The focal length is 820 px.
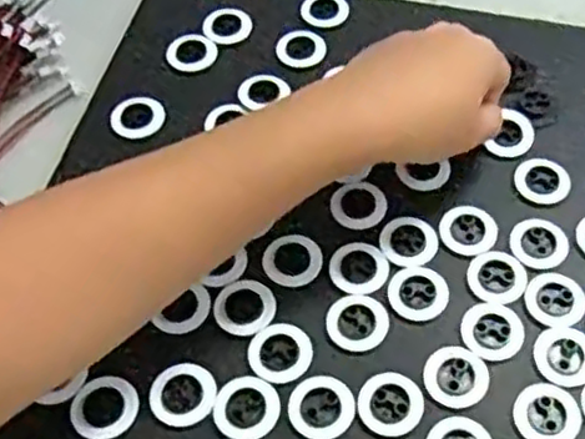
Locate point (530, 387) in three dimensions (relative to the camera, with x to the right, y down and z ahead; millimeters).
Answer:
(105, 74, 356)

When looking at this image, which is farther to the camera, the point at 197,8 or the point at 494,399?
the point at 197,8

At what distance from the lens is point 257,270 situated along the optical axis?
39.9 centimetres

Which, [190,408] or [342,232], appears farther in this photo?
[342,232]

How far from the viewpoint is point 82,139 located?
1.490ft

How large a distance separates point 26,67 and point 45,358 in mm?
220

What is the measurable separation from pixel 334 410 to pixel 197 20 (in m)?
0.254

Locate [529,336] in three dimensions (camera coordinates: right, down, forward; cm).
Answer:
(10.9, 5.4, 37.1)

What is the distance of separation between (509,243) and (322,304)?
97 millimetres

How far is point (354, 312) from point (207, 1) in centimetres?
22.6

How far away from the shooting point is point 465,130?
0.381 meters

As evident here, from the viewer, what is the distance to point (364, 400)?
35.8 centimetres

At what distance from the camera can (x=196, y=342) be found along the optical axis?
0.380 m

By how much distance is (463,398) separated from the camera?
35.6cm

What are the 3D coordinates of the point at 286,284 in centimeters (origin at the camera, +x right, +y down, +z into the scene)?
(-0.3, 3.1, 39.4)

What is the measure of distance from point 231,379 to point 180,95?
0.173 m

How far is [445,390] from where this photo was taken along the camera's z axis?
35.8 cm

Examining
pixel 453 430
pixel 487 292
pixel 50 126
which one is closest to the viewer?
pixel 453 430

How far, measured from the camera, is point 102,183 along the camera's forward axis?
314mm

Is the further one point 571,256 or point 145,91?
point 145,91

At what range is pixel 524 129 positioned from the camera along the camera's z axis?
0.433 metres

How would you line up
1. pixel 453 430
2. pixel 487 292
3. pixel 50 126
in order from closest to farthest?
pixel 453 430
pixel 487 292
pixel 50 126
